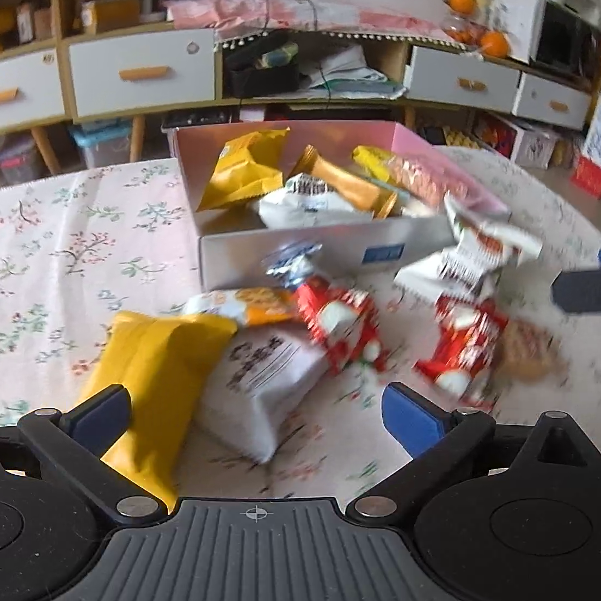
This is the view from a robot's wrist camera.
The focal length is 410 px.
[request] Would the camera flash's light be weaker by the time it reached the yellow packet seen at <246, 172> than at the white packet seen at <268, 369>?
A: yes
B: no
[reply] A
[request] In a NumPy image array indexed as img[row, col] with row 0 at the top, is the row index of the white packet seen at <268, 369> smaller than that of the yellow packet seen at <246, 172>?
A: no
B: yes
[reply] A
